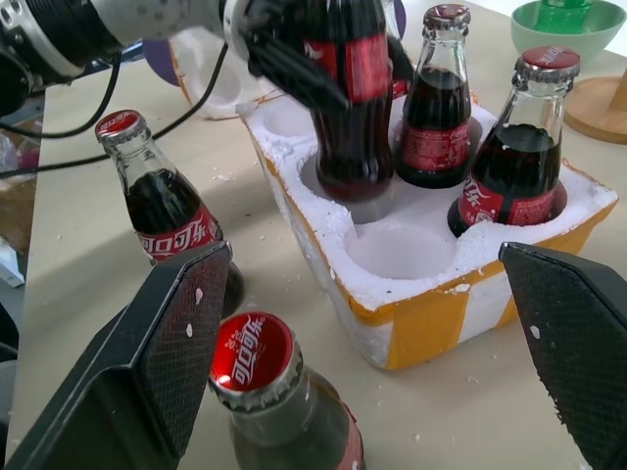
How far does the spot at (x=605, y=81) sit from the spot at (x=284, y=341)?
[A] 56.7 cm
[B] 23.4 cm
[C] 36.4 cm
A
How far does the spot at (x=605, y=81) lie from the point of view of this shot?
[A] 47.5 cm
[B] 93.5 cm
A
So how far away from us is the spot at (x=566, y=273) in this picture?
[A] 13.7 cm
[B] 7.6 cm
B
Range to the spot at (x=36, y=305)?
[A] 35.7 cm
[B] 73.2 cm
A
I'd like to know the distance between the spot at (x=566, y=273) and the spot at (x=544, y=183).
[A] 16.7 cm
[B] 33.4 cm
A
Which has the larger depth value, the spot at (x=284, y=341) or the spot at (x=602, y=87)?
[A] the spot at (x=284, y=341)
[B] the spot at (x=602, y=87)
B
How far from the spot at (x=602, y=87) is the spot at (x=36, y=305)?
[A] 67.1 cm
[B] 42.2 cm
A
